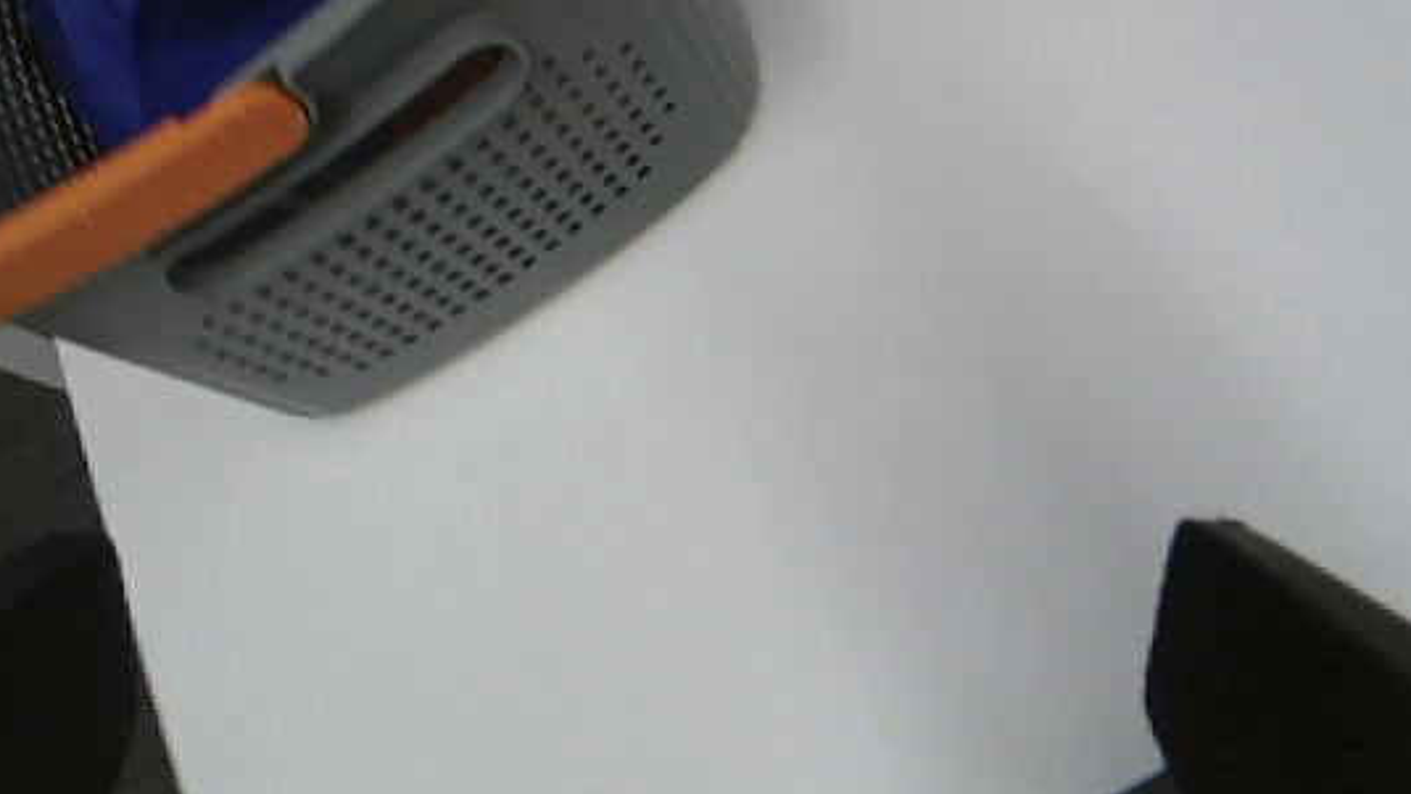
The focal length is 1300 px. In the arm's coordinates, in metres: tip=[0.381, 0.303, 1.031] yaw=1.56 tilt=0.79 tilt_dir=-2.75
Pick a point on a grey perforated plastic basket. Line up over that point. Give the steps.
Grey perforated plastic basket: at (460, 204)
Spot straight below the gripper: (992, 714)
Error right in the image ≈ -0.141 m
Error up in the image ≈ 0.148 m
Image right, in the arm's axes = (cos(yaw), sin(yaw)) = (cos(1.56), sin(1.56)) = (0.011, 1.000)
Image up, in the arm's axes = (-sin(yaw), cos(yaw)) = (-1.000, 0.011)
Move = error right × image right + error up × image up = -0.141 × (0.011, 1.000) + 0.148 × (-1.000, 0.011) = (-0.150, -0.139) m
New position = tip + move = (0.381, 0.303) + (-0.150, -0.139) = (0.231, 0.164) m
Distance to move = √((-0.150)² + (-0.139)²) = 0.205 m
Lined up before the move (within 0.02 m)? 0.205 ≥ 0.02, so no
